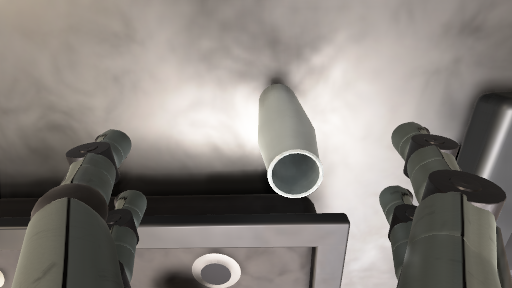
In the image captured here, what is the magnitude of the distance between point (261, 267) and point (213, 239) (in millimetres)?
62

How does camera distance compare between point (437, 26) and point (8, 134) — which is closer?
point (437, 26)

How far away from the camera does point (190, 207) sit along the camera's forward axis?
0.805 feet

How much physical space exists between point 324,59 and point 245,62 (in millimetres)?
70

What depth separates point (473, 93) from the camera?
0.757 feet

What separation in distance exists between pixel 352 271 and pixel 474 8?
0.305m

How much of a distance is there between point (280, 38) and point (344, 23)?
5.4cm

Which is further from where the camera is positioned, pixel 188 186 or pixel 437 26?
pixel 188 186

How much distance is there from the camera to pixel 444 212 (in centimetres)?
6.1

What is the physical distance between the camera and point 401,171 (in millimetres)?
265

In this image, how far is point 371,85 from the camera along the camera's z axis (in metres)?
0.229

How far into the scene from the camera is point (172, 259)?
0.233 m

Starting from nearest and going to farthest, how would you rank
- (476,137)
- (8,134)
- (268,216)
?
1. (268,216)
2. (476,137)
3. (8,134)

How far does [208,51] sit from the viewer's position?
0.721ft

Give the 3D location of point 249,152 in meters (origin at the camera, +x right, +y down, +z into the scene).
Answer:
(-0.007, 0.009, 0.259)

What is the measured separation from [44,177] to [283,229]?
0.873 ft

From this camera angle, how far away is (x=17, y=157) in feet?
0.870

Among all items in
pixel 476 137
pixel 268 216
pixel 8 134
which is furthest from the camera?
pixel 8 134

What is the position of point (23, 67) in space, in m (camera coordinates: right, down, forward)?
(-0.211, -0.069, 0.228)

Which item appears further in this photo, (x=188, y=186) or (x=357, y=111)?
(x=188, y=186)

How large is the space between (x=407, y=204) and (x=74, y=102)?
283 millimetres

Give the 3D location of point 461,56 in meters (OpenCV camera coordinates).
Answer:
(0.179, -0.076, 0.218)

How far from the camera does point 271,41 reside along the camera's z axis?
21.6cm
